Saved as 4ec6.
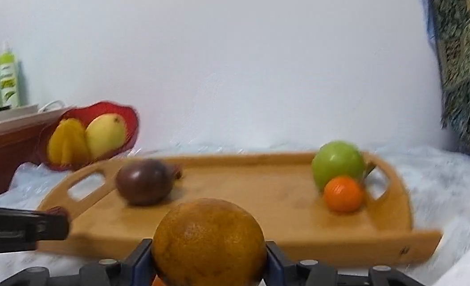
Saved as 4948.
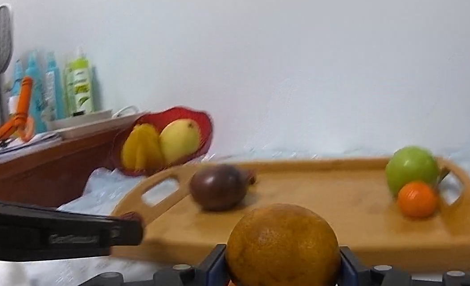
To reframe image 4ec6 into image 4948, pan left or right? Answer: left
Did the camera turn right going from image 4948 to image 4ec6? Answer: yes
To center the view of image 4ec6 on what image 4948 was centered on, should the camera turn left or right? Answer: left
